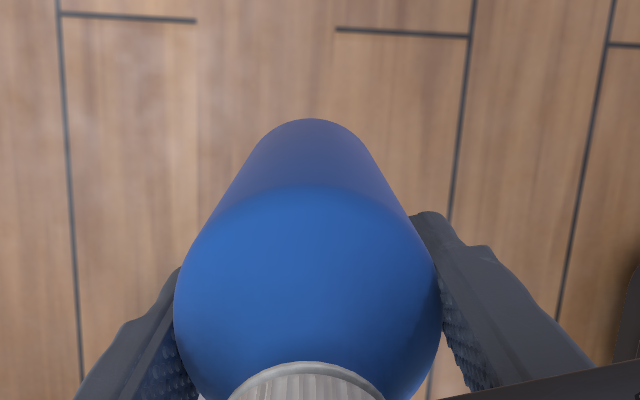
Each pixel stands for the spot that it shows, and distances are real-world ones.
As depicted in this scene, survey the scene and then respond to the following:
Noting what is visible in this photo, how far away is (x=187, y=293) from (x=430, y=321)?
5.7cm

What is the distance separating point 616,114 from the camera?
0.544 m

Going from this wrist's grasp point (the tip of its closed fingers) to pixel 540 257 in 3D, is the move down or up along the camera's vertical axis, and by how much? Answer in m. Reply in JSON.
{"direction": "down", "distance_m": 0.037}

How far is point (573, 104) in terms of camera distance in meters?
0.541

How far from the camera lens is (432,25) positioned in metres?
0.521

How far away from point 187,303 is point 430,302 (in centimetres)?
5.7

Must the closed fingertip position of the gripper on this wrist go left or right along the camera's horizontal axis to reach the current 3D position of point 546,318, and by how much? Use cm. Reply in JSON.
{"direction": "right", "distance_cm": 4.5}

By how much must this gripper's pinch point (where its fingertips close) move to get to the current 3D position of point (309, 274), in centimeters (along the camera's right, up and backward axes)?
(0.0, 0.9, 7.2)

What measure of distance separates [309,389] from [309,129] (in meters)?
0.161

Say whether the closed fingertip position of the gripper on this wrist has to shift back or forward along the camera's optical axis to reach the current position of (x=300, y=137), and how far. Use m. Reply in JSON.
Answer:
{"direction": "forward", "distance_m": 0.028}

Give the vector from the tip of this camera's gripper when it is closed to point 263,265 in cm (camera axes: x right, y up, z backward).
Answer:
(-0.9, 1.0, 6.8)

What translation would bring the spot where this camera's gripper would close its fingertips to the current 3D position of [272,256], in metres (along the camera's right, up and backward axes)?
(-0.008, 0.012, 0.067)

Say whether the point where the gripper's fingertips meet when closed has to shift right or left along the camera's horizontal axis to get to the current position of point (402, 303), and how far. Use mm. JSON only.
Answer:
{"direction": "right", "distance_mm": 20}

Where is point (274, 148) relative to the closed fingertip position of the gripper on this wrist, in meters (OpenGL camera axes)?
(-0.014, 0.043, -0.016)

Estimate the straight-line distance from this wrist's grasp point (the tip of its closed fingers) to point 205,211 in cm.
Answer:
39.9

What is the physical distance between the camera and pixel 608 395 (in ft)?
0.215

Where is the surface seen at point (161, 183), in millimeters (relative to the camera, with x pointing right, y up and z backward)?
(-161, 17, -558)

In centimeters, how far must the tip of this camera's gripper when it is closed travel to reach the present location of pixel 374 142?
37.8

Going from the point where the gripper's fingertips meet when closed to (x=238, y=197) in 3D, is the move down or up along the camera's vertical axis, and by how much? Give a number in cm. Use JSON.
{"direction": "up", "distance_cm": 2.4}

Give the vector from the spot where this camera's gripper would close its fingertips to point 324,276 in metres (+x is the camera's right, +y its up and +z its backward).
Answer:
(0.003, 0.008, 0.072)
